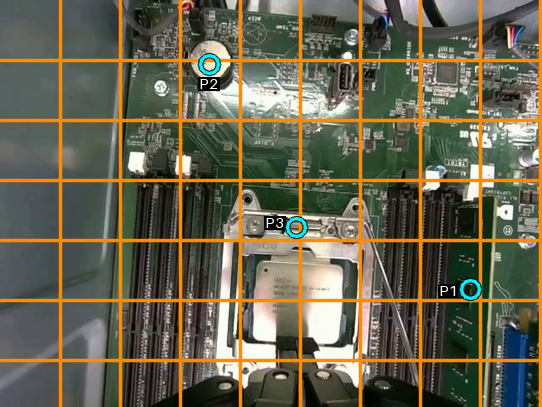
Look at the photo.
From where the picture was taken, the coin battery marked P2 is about 6.4 in away.
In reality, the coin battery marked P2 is 0.9 in wide.
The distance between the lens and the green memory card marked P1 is 5.9 in.
